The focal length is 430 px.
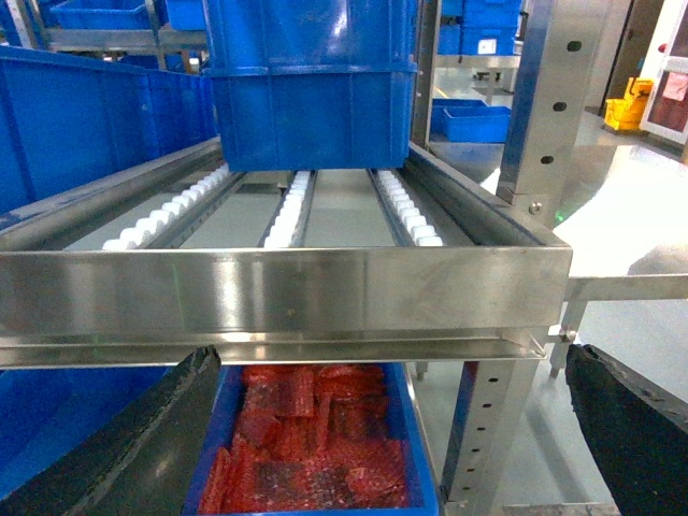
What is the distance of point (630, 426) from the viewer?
0.266 feet

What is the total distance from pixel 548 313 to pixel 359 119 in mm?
506

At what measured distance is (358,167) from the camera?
2.501ft

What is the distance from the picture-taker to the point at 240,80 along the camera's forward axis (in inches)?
27.39

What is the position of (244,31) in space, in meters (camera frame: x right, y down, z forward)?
(-0.168, -0.368, 0.668)

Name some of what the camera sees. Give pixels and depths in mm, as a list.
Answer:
- perforated steel rack post (548,129): 392 mm

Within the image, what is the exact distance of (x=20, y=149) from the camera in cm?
45.6

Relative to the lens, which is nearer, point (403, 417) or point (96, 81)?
point (96, 81)

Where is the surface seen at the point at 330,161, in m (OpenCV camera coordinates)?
(-0.038, -0.187, 0.759)

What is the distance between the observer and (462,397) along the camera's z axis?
2.026 ft

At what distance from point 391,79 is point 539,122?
365 mm

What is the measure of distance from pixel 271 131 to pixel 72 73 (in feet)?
0.95

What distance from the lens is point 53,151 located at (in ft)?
1.67

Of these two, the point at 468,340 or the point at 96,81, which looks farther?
the point at 96,81

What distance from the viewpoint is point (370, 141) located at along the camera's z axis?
74.2cm

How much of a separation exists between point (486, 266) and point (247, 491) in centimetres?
51.8

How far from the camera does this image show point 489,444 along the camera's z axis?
2.075 feet

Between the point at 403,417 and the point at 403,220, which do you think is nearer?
the point at 403,220
